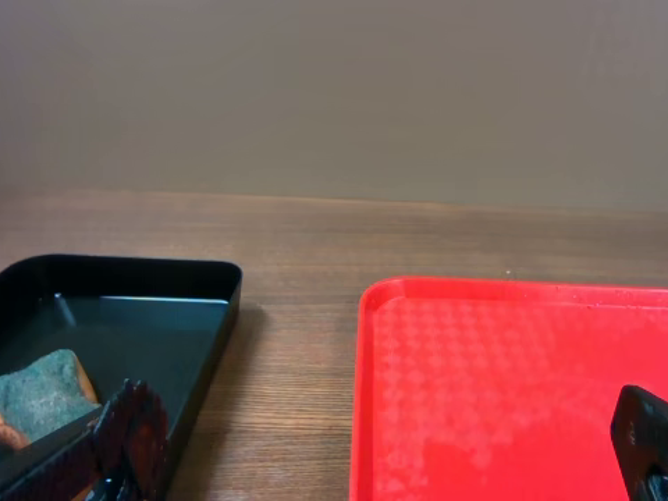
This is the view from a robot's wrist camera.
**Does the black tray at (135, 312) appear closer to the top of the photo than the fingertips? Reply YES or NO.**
YES.

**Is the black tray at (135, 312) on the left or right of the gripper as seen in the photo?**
The side of the gripper that the black tray at (135, 312) is on is the left.

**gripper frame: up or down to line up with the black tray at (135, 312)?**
For pointing at the black tray at (135, 312), the required vertical shift in the end effector's frame is down.

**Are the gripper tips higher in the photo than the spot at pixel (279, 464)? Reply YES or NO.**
YES.

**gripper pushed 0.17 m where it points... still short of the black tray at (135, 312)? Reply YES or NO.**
YES.

